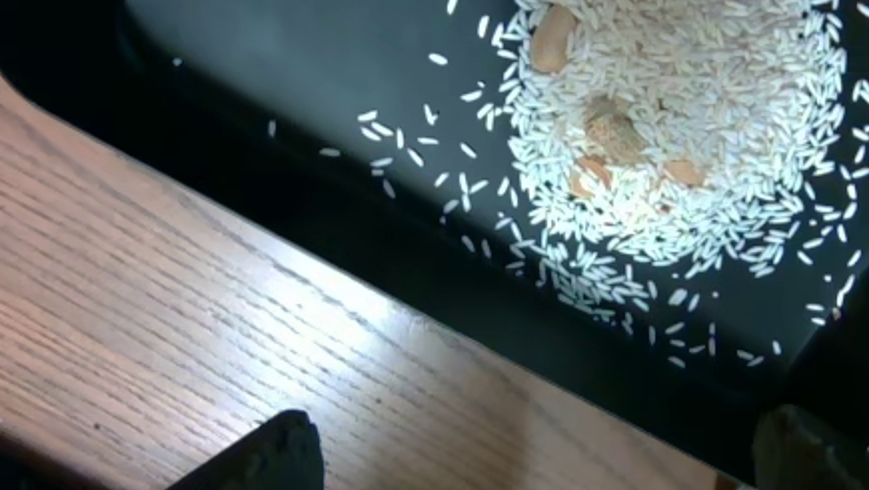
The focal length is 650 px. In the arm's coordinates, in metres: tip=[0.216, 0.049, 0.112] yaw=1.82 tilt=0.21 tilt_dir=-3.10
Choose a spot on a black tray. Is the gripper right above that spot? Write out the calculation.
Black tray: pixel (216, 51)
Where the gripper would land: (515, 223)
Error right in the image ≈ -0.091 m
Error up in the image ≈ 0.054 m
Image right, in the arm's axes = (cos(yaw), sin(yaw)) = (cos(1.82), sin(1.82)) = (-0.247, 0.969)
Image up, in the arm's axes = (-sin(yaw), cos(yaw)) = (-0.969, -0.247)
Move = error right * image right + error up * image up = -0.091 * (-0.247, 0.969) + 0.054 * (-0.969, -0.247) = (-0.030, -0.102) m
Goal = tip + move = (0.216, 0.049) + (-0.030, -0.102) = (0.186, -0.053) m
Length of the move = sqrt((-0.030)^2 + (-0.102)^2) = 0.106 m
Lined up (within 0.02 m)? 0.106 >= 0.02, so no
